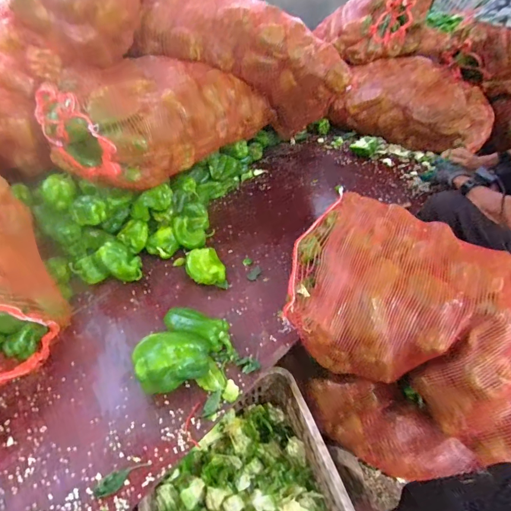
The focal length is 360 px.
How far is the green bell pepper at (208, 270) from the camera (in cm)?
95.9
